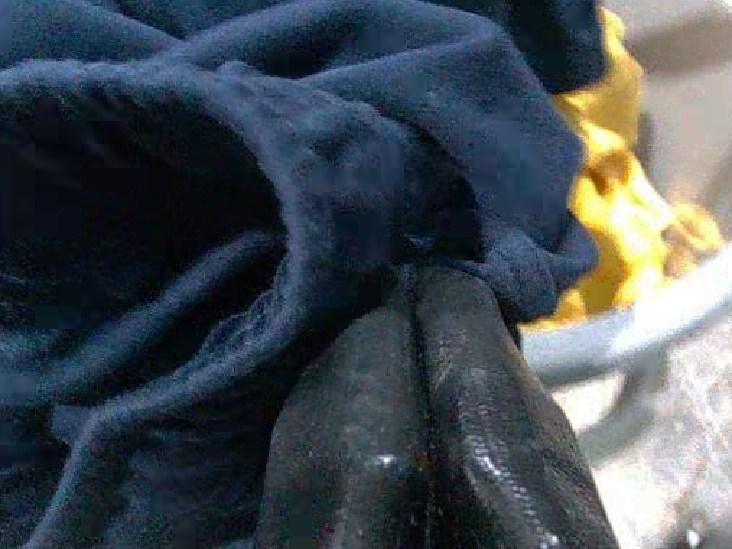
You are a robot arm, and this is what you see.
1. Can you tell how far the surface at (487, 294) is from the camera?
8.1 cm
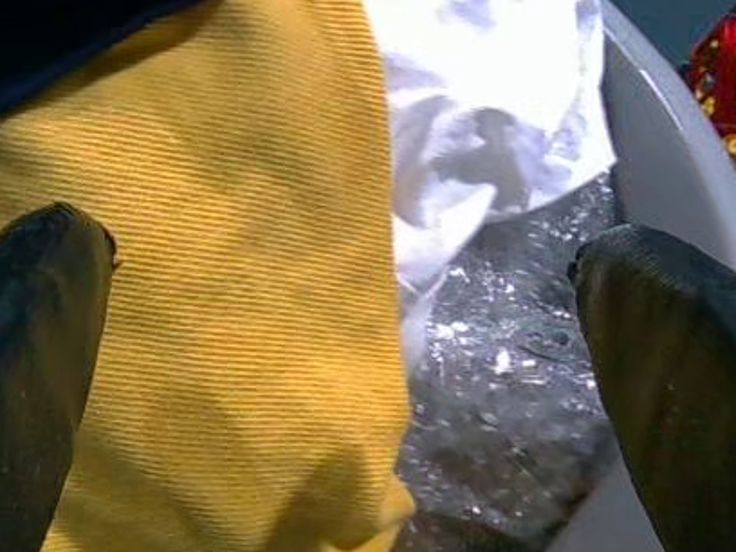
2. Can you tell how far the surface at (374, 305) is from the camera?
14.5 cm
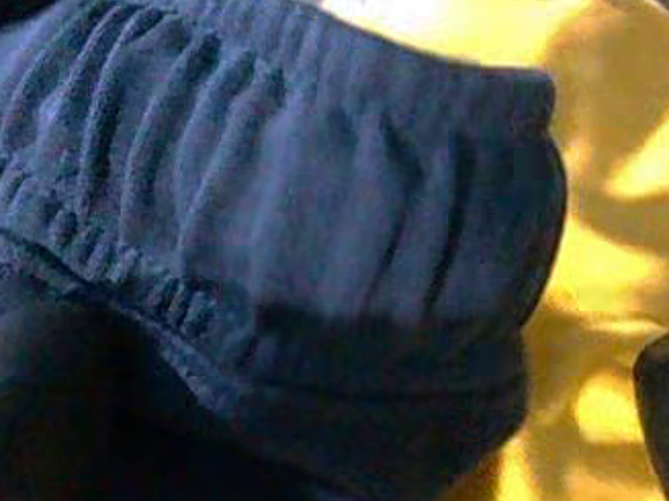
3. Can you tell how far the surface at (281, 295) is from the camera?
8.8 cm
